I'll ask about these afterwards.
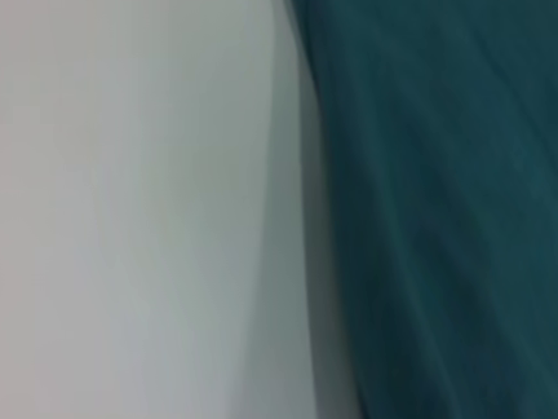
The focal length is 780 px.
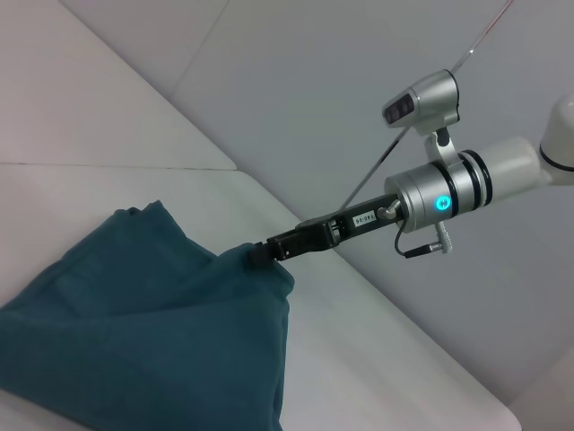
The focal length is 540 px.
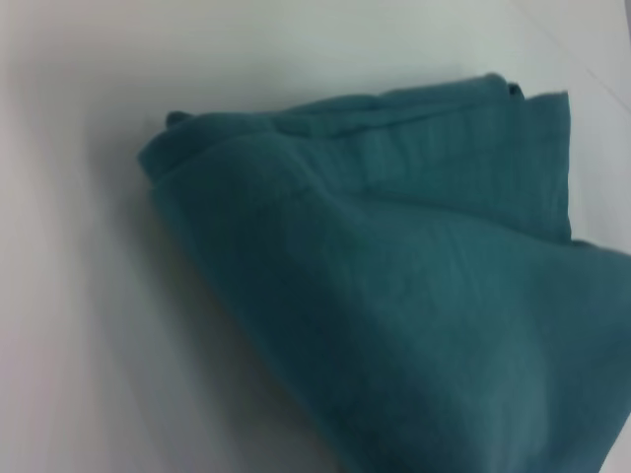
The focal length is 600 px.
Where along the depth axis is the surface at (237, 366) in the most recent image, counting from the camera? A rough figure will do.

192 millimetres.

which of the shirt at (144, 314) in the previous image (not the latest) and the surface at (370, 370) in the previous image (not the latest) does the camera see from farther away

The surface at (370, 370) in the previous image (not the latest).

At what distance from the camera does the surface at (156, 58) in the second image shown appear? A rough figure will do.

998 millimetres.

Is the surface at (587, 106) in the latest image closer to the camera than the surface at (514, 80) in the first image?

No.

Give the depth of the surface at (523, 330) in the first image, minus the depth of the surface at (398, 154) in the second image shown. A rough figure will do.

-593 millimetres.

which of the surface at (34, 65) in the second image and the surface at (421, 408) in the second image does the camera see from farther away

The surface at (34, 65) in the second image.

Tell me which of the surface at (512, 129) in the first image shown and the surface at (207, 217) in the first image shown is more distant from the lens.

The surface at (512, 129) in the first image shown.

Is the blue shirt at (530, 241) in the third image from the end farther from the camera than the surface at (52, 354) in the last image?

Yes.

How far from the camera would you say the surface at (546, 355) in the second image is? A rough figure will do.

773 millimetres.

